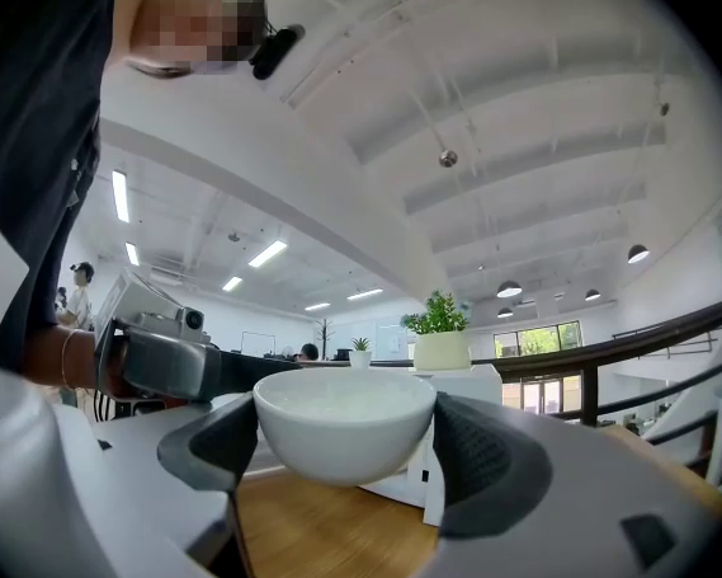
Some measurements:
distance from camera to the spot at column 425, row 451?
a: 0.6 ft b: 0.8 ft
b
The spot at column 513, row 267 — depth?
a: 27.3 ft b: 14.9 ft c: 50.1 ft d: 91.8 ft
b
Work out how far the spot at column 372, row 201 is from the camera's viewpoint.
a: 8.3 ft b: 4.1 ft
a
So how far away from us is the spot at column 354, row 233 in this picture?
a: 6.7 ft b: 3.9 ft
a
